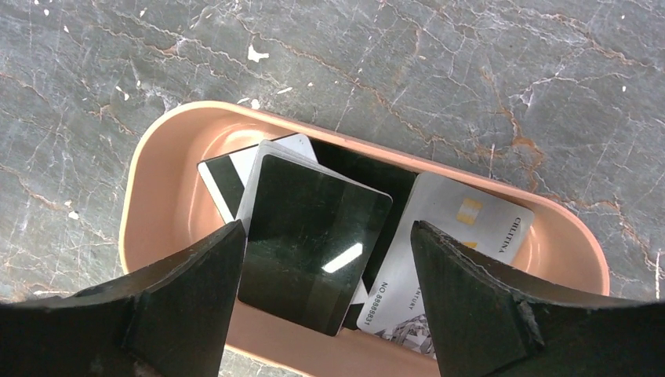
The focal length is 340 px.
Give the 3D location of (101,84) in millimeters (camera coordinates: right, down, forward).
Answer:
(-124, -57, 181)

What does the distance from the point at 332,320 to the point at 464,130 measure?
0.11 metres

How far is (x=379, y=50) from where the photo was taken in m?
0.16

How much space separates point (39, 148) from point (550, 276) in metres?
0.28

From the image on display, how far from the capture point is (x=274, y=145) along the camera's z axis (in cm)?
13.2

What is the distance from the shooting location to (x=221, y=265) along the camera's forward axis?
0.12 meters

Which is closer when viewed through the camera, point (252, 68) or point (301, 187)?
point (301, 187)

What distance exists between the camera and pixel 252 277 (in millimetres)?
161

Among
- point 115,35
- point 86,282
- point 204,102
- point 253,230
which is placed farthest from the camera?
point 86,282

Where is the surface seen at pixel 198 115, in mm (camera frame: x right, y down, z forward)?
(-55, -31, 139)

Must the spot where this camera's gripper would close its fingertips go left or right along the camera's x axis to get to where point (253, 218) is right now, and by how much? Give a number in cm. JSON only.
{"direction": "left", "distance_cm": 3.2}

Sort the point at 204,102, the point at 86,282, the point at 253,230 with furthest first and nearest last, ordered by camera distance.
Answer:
the point at 86,282, the point at 253,230, the point at 204,102

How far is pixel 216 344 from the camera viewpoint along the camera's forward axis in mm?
113

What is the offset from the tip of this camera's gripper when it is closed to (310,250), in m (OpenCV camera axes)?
(-0.008, 0.010, 0.000)

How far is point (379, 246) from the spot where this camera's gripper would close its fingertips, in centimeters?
2.9

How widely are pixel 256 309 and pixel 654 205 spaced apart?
19.1 cm

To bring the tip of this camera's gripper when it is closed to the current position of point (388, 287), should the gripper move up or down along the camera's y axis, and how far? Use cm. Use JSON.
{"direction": "down", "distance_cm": 3.1}

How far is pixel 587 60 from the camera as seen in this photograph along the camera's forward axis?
5.74 inches

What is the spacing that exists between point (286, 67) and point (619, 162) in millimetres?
159

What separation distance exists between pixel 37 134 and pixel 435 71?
0.22 metres

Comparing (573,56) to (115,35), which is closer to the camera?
(573,56)

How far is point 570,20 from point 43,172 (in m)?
0.28

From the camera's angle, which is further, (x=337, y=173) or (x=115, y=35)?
(x=115, y=35)

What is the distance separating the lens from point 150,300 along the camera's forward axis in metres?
0.07

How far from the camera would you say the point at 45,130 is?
19.1 centimetres

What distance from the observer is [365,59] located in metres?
0.16

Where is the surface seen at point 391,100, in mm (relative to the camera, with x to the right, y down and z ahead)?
(29, -42, 161)
